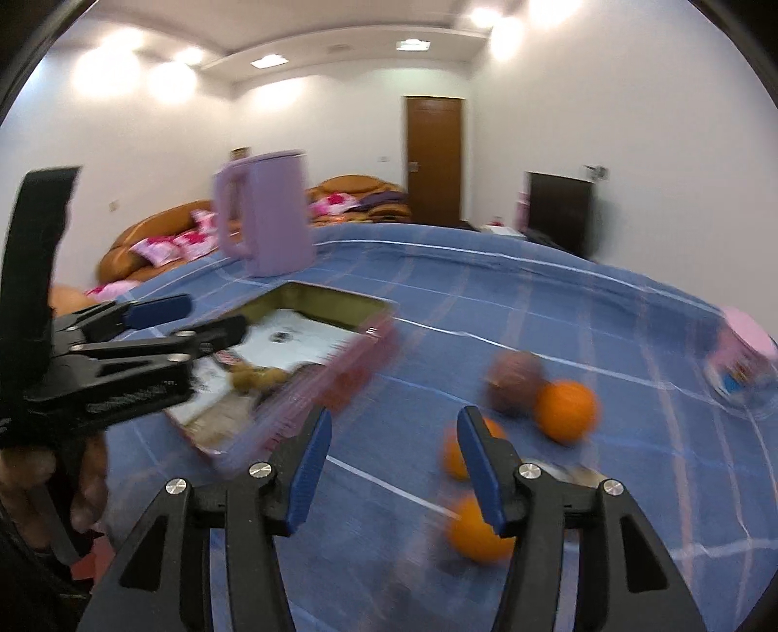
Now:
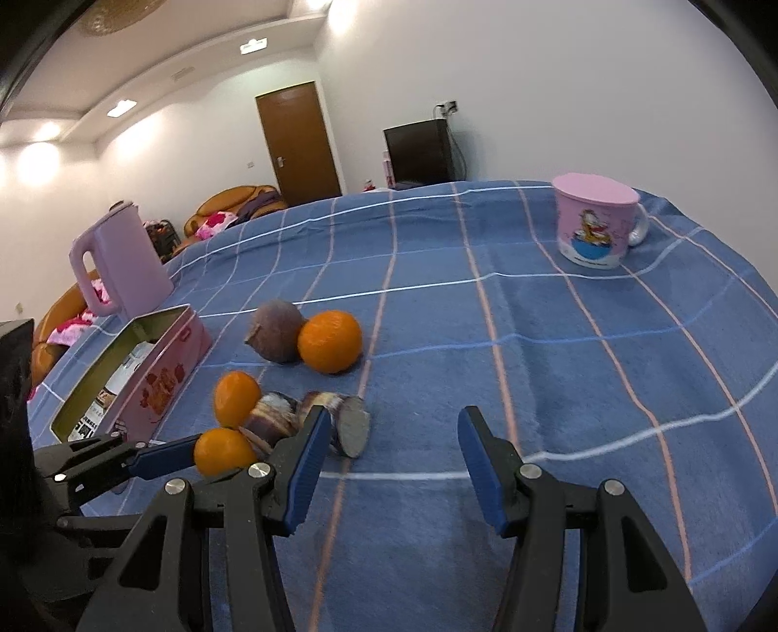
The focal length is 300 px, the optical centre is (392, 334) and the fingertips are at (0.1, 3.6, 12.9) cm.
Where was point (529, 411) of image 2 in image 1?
[697, 517]
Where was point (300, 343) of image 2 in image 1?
[546, 406]
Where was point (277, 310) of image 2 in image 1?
[535, 364]
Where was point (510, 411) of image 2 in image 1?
[689, 515]
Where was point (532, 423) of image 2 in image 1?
[698, 525]
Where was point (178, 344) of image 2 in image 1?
[375, 346]
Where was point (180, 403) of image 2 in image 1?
[364, 417]
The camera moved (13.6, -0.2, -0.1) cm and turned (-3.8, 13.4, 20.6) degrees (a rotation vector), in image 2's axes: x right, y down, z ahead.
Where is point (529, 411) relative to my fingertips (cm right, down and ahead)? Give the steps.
Match in image 1: (697, 517)
Lens distortion: too large to triangulate
Depth by eye ~ 14.4 cm
Right of the camera ~ 7.3 cm
Down from the camera ~ 4.1 cm
From the fingertips = (right, down, depth) - fingertips = (7.3, 4.1, 14.4) - (0.1, 3.6, 12.9) = (7.2, 0.5, 1.5) cm
Between the fingers? no
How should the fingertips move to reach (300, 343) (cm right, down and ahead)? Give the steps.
Match in image 1: (546, 406)
Lens distortion: too large to triangulate
Depth by eye ~ 20.2 cm
Right of the camera ~ -6.4 cm
Down from the camera ~ 0.6 cm
From the fingertips = (right, down, depth) - fingertips = (-6.4, 0.6, 20.2) - (0.1, 3.6, 12.9) = (-6.5, -3.0, 7.3) cm
Between the fingers? no
